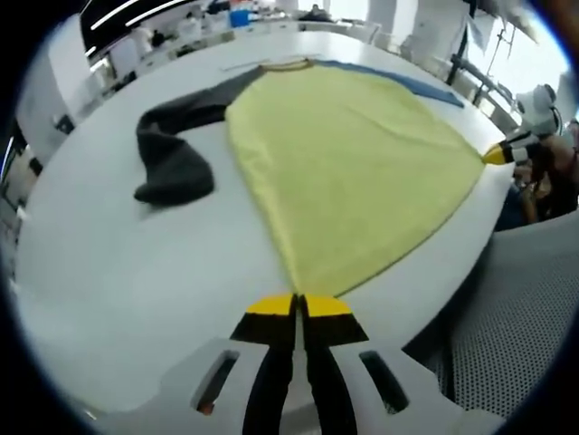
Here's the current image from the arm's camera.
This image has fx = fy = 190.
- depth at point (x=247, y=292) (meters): 0.12
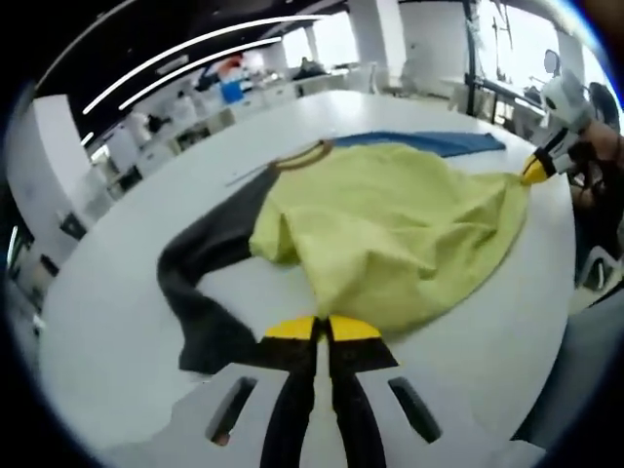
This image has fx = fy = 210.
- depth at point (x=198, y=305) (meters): 0.19
